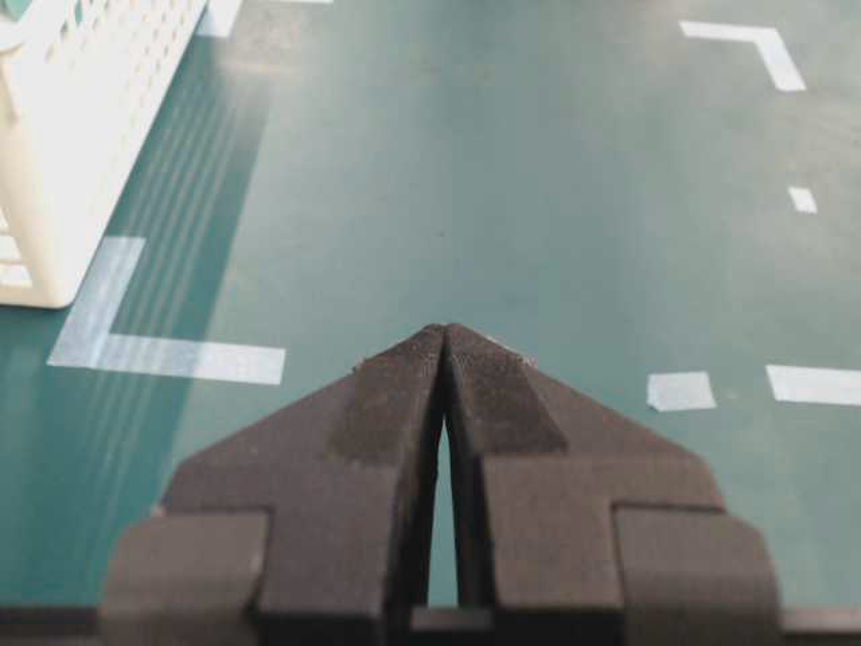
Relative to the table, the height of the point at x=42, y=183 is 6.3 cm.
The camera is 25.7 cm above the table.
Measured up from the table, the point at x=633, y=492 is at 20.1 cm.
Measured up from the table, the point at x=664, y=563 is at 20.3 cm.
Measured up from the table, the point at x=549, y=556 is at 20.1 cm.
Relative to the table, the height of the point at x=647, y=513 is 20.2 cm.
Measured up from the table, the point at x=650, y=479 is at 20.1 cm.
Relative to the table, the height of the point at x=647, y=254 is 0.0 cm.
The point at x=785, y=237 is 0.0 cm above the table.
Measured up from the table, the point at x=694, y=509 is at 20.2 cm.
